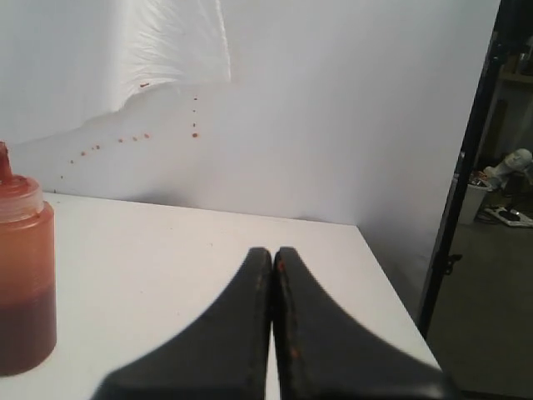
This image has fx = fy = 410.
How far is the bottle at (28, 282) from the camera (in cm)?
38.7
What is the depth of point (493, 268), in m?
2.689
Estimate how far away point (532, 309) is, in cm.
228.1
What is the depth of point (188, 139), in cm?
74.1
